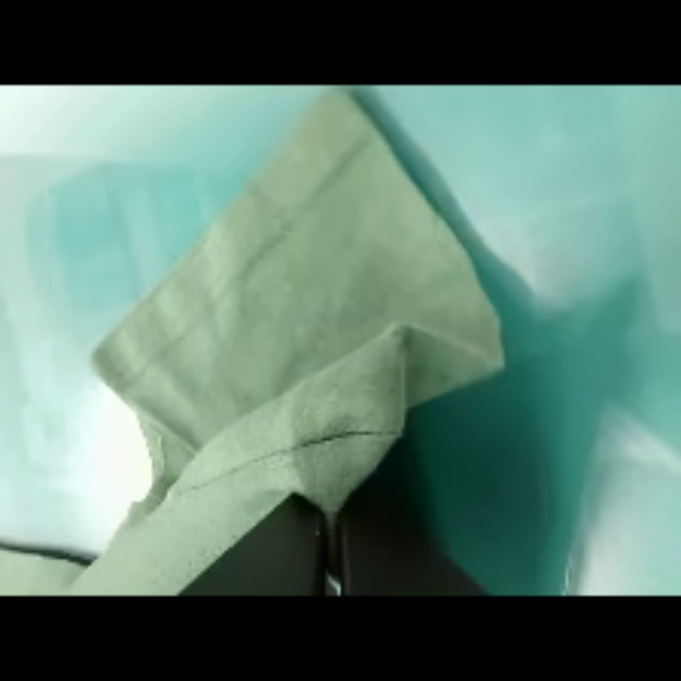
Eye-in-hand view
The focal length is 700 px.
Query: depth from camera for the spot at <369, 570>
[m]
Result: 0.136
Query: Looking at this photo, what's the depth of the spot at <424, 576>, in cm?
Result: 13.1
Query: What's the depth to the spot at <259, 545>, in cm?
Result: 14.6
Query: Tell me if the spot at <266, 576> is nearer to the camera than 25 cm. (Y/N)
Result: Y
